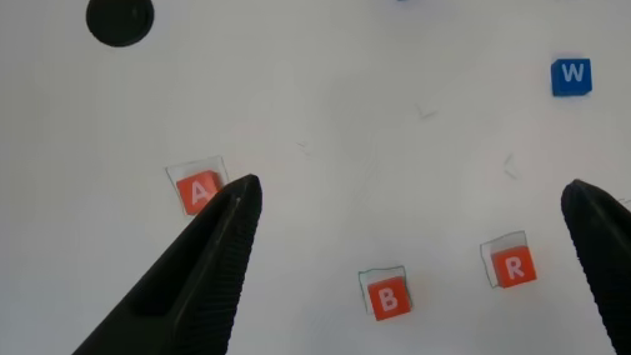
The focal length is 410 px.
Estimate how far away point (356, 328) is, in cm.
34.4
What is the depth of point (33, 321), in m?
0.333
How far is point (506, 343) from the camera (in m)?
0.349
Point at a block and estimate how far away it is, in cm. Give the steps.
Pixel: (572, 80)
Endpoints: (551, 78), (591, 78)
Apparent size = 591 - 551 = 40 px
Real size ≈ 3.5 cm
Depth = focal length · real size / apparent size = 410 · 3.5 / 40 = 35.9 cm
